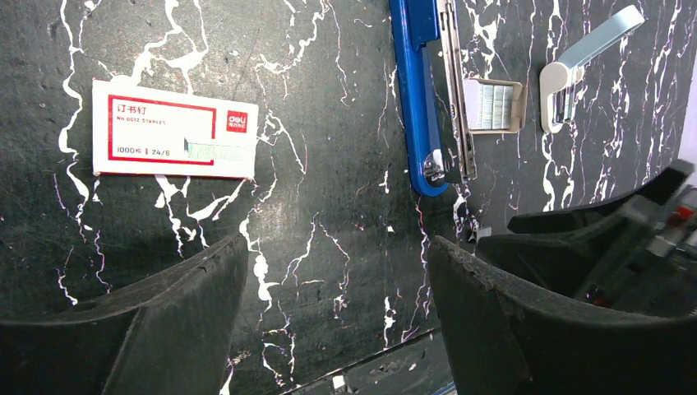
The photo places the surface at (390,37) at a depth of 23.0 cm.
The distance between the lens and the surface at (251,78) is 18.7 cm.
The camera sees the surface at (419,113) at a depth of 24.2 cm.
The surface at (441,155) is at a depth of 24.5 cm.
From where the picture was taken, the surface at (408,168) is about 25.7 cm away.
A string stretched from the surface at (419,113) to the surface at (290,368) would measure 19.0 cm.
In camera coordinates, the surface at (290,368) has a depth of 23.0 cm.
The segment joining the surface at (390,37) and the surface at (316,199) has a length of 11.6 cm.
